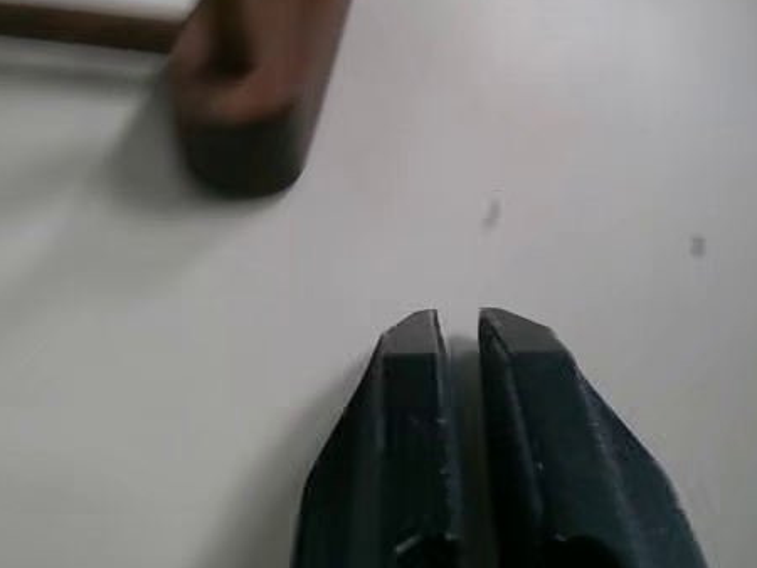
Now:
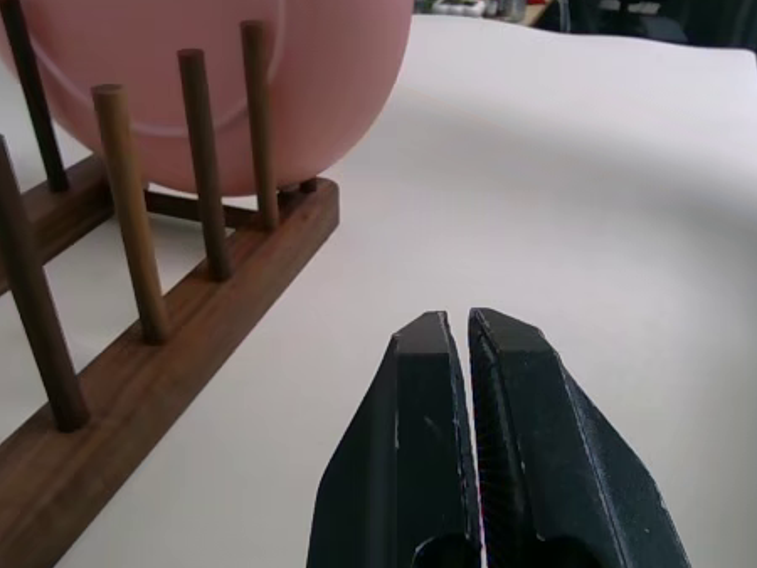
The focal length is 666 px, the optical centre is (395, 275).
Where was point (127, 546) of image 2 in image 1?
[41, 89]
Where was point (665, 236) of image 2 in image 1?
out of view
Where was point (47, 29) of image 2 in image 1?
out of view
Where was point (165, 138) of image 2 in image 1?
out of view
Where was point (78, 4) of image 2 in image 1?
out of view
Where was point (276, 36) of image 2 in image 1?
out of view
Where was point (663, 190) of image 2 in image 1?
out of view
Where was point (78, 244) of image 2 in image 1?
out of view
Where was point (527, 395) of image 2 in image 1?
on the gripper
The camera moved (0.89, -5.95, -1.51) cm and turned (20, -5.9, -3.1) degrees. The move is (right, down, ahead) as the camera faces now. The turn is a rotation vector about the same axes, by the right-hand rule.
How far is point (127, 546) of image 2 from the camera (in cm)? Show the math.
In image 1: (41, 89)
Lens distortion: small
Corrected for the turn = (41, 89) rotated by (-20, 5.9, 3.1) degrees = (140, 314)
Shift in y = 314 - 546 = -232 px
Pixels from centre = 314 - 275 = 39 px
Depth = (focal length * move down - pixels from centre * move ahead) / shift = (666 * (-5.95) - 39 * (-1.51)) / (-232) = (-3962.7 - (-58.89)) / (-232) = -3903.81 / (-232) = 16.8 cm
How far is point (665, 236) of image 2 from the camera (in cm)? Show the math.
In image 1: out of view, so can't triangulate
Estimated depth ~ 30.3 cm
